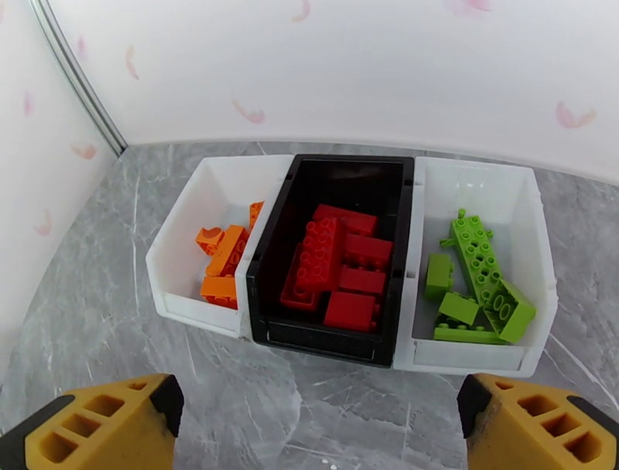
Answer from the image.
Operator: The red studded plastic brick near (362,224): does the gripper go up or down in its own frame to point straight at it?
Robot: down
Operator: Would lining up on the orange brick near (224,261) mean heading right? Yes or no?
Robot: No
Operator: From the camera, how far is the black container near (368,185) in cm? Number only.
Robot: 32.0
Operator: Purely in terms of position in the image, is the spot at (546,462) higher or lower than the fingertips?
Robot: Lower
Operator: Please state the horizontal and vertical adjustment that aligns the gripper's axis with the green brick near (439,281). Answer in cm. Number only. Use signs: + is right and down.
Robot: [10.1, 6.8]
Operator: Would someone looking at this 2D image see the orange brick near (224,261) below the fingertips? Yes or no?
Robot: No
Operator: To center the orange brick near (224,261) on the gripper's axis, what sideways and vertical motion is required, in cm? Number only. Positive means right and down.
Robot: [-9.6, 8.5]
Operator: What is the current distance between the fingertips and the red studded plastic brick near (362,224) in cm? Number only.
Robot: 23.4
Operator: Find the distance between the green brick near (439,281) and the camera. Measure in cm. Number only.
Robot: 25.9
